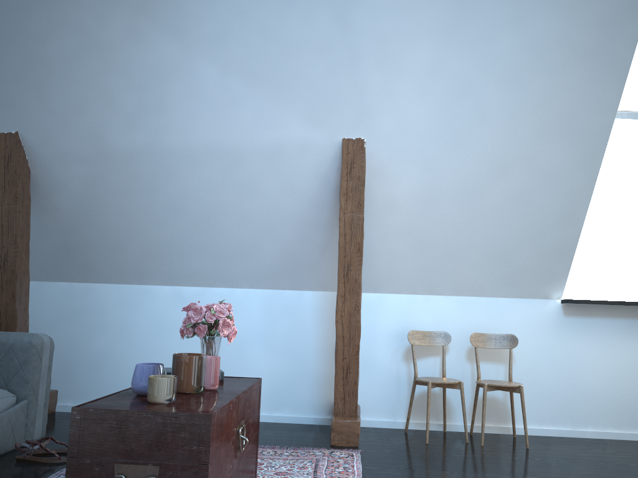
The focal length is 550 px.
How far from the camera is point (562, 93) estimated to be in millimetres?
3175

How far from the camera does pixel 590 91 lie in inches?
124

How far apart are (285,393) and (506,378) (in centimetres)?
158

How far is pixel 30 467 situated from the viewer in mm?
2677

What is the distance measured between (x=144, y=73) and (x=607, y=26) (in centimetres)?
260

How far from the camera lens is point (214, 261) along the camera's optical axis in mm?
3992

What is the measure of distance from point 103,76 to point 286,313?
2009 mm

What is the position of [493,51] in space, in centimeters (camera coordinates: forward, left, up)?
(307, -97, 104)

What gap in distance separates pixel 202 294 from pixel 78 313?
37.3 inches

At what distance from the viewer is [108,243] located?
397 centimetres

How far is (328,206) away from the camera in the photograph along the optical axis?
3684mm

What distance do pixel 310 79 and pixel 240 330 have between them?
189 centimetres

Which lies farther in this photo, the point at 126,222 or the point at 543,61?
the point at 126,222

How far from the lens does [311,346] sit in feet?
13.2

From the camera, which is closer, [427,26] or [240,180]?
[427,26]

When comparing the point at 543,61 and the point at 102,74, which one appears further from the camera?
the point at 102,74

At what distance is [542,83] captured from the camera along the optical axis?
10.3ft

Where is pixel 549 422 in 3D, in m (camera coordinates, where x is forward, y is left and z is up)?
(3.87, -1.61, -1.29)

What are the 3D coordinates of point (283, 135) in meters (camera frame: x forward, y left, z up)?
(3.43, 0.22, 0.64)

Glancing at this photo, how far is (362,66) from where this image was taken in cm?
317

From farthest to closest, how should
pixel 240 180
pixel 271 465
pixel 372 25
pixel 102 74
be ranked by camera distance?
1. pixel 240 180
2. pixel 102 74
3. pixel 372 25
4. pixel 271 465

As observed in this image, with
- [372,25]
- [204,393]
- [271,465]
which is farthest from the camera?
[372,25]

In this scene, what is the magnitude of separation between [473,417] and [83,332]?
2.89 m
